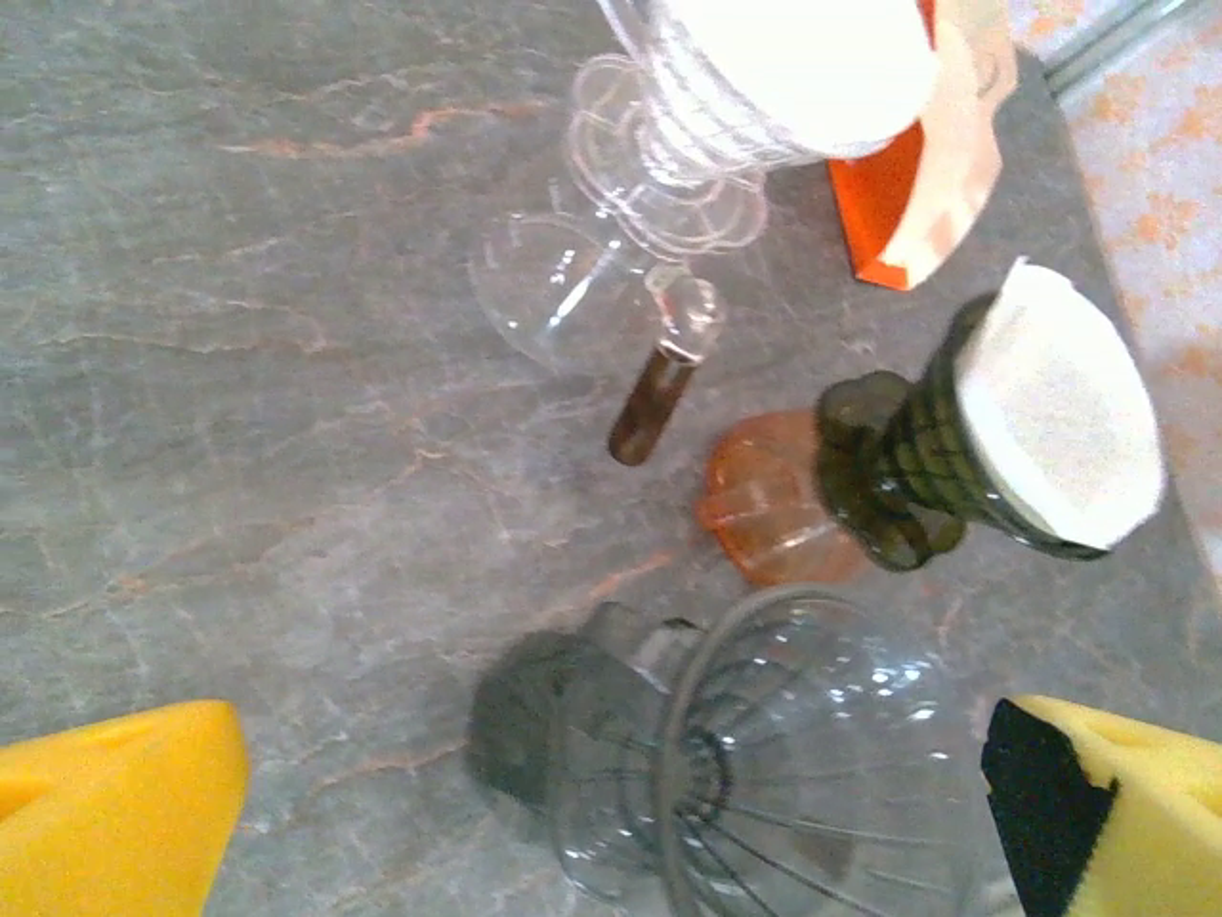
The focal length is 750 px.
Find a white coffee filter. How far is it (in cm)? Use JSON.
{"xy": [1054, 400], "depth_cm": 27.6}
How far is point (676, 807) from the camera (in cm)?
16.6
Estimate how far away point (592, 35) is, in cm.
47.7
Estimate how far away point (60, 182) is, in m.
0.31
